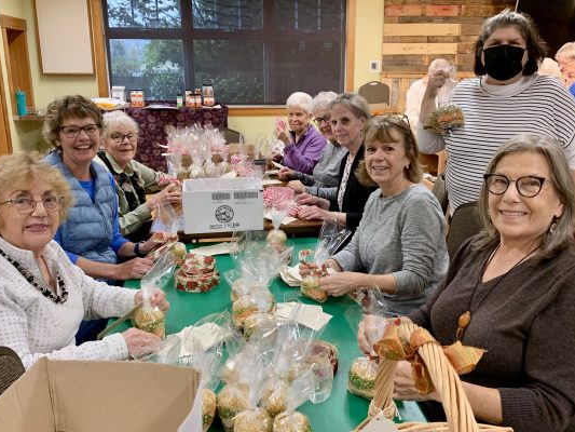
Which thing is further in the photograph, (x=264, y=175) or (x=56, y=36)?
(x=56, y=36)

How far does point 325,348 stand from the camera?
1294 mm

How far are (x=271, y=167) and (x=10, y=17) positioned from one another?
3913mm

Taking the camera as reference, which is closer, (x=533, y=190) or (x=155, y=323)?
(x=533, y=190)

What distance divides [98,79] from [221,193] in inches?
206

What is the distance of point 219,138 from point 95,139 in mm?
1679

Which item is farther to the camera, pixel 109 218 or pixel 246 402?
pixel 109 218

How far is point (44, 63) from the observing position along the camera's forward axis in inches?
245

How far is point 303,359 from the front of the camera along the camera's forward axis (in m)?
1.21

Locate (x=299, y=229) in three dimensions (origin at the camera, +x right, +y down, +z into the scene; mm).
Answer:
(64, 73, 2618)

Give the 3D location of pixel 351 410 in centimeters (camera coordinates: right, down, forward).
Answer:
(15, 47, 115)

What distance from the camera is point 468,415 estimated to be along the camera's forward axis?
755 millimetres

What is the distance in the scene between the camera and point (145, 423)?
3.25 feet

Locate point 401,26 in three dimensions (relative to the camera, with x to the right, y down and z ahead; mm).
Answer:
(1576, -2613, 6668)

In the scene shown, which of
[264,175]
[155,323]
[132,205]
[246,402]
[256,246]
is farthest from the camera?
[264,175]

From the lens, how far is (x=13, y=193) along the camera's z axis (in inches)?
55.7

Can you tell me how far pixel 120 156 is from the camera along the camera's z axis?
2.91m

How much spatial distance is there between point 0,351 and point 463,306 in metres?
1.16

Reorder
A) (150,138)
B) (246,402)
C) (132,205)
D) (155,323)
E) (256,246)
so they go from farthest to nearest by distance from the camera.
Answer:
(150,138) → (132,205) → (256,246) → (155,323) → (246,402)

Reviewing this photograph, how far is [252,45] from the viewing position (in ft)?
21.9

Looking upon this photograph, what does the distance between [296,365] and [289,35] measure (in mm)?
6202

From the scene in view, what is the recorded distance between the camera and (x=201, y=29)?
21.4ft

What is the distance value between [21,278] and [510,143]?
1.40 m
